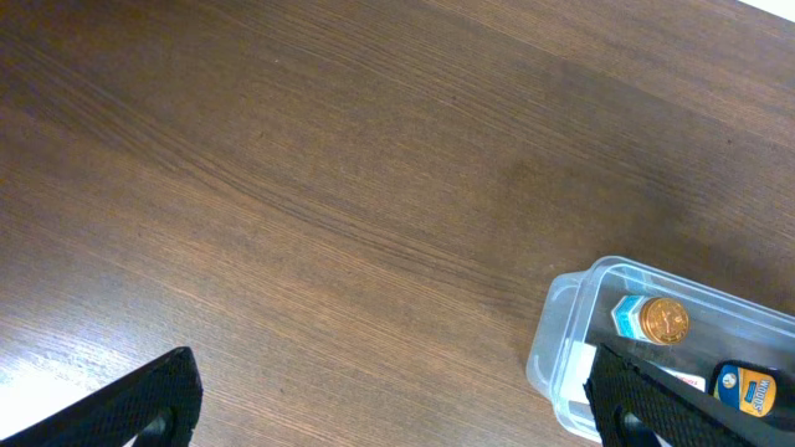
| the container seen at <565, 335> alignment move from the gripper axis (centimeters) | right: 12.5 and down: 13.6 |
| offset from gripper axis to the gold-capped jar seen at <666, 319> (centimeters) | right: 22.7 and down: 15.0 |
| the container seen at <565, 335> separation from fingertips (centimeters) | 24.7 |
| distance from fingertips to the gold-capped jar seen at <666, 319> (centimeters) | 33.7 |
